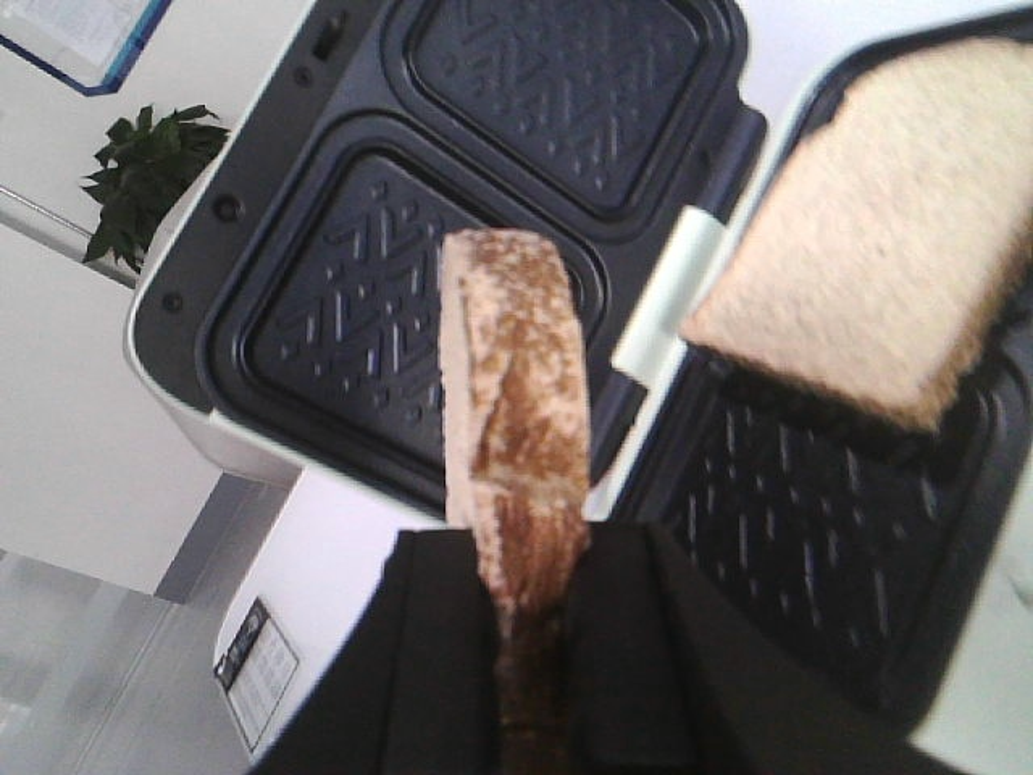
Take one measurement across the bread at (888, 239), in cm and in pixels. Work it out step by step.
Actual size ≈ 13.8 cm
Edges: (804, 384), (1005, 40)
Size in pixels = sqrt((1005 - 804)^2 + (384 - 40)^2) = 398 px
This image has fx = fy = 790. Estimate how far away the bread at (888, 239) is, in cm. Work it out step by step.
Distance from the camera = focal length * actual size / size in pixels = 790 * 13.8 / 398 = 27.4 cm
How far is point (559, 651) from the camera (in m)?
0.105
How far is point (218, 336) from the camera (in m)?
0.272
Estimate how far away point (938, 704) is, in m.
0.197
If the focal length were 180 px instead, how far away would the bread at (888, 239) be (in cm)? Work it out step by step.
Distance from the camera = focal length * actual size / size in pixels = 180 * 13.8 / 398 = 6.2 cm
